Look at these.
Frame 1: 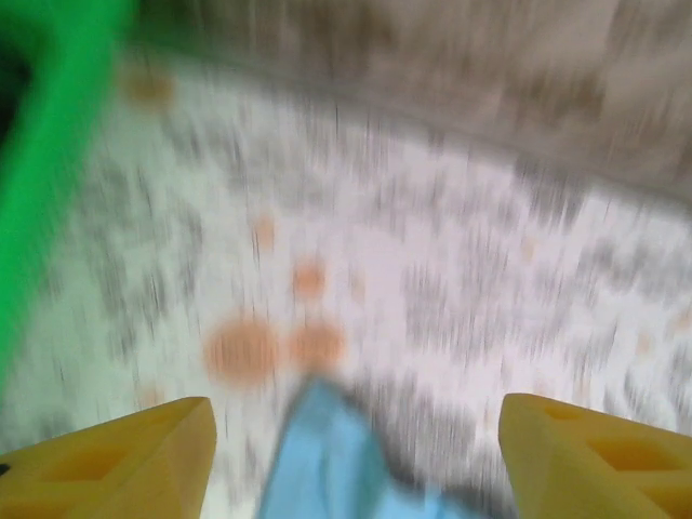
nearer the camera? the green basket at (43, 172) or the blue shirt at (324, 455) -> green basket
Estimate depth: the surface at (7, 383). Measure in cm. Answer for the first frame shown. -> 20.8
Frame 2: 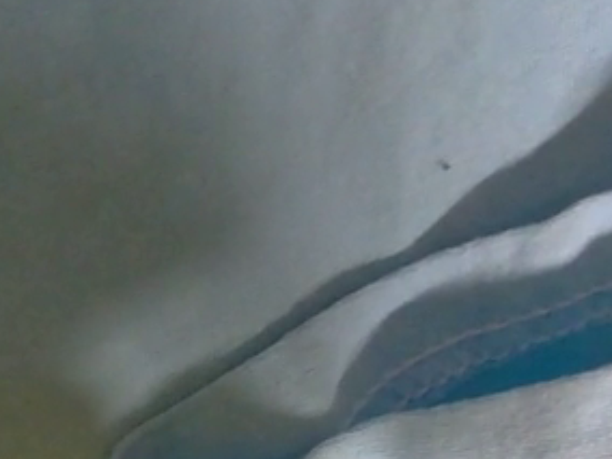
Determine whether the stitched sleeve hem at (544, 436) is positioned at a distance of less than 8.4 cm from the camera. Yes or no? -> No
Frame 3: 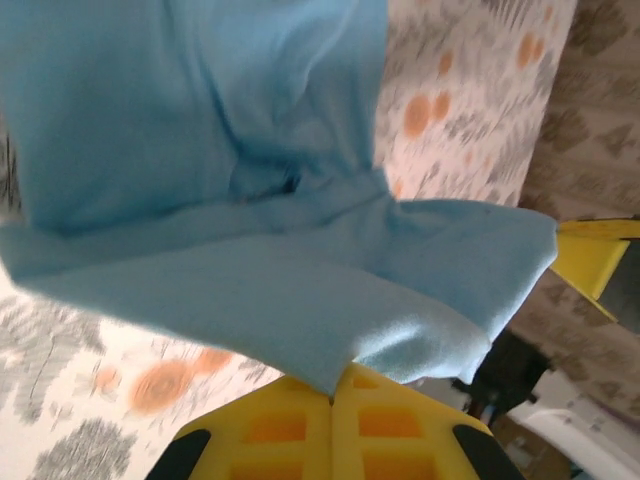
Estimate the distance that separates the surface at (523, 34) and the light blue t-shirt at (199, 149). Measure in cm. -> 41.2
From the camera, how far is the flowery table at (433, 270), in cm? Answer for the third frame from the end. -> 26.4
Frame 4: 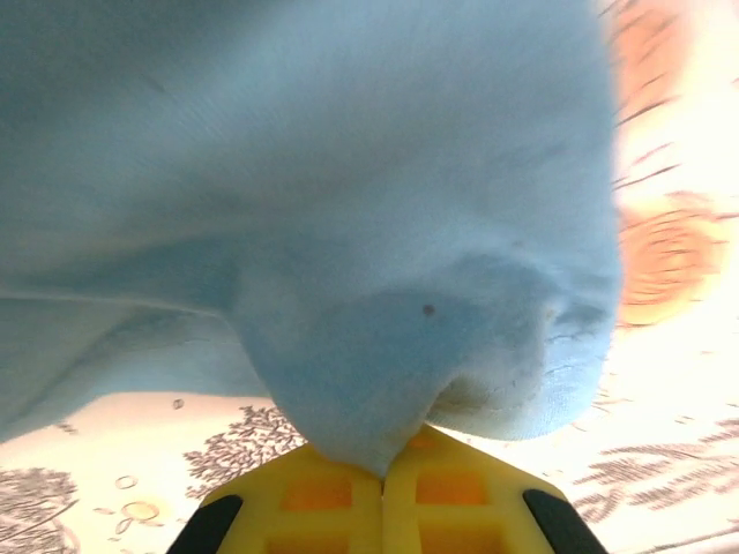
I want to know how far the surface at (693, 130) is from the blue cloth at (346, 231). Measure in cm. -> 5.7
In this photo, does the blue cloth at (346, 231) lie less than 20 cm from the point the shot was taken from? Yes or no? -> Yes
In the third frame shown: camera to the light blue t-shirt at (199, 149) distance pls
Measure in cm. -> 20.0
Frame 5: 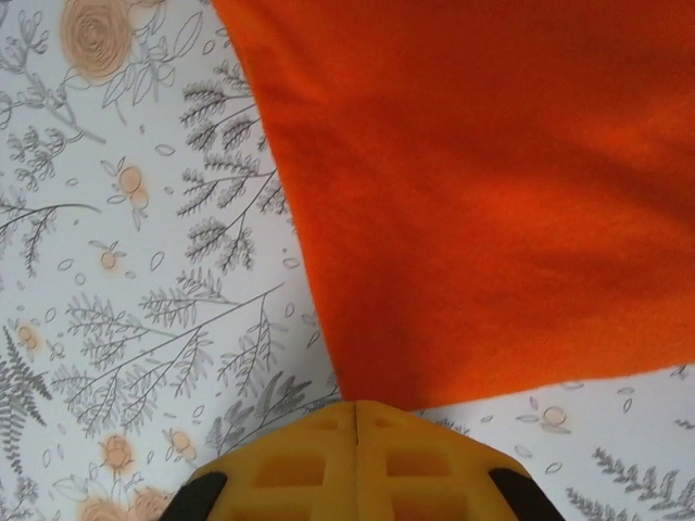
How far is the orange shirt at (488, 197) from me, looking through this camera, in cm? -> 13.3
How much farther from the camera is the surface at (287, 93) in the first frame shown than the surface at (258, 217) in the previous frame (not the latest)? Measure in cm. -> 18.5
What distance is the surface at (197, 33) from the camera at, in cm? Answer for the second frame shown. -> 9.4
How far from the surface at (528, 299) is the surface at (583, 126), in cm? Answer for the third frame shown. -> 33.0
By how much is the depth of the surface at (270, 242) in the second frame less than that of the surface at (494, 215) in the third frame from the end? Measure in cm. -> 13.5
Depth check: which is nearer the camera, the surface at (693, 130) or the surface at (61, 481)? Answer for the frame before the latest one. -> surface at (693, 130)
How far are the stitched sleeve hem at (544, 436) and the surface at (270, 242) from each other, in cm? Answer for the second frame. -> 4.4
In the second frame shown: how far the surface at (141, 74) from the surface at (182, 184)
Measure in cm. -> 1.3
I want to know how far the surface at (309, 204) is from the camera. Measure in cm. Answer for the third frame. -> 25.4
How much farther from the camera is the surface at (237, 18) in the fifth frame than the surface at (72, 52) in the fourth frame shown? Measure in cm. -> 7.7
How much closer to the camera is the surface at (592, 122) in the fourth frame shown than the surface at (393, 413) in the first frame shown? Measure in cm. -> 17.8
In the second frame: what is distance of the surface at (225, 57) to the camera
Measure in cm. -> 9.6
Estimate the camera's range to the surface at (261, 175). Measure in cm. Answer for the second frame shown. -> 9.9
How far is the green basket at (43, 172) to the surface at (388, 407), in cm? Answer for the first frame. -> 20.2
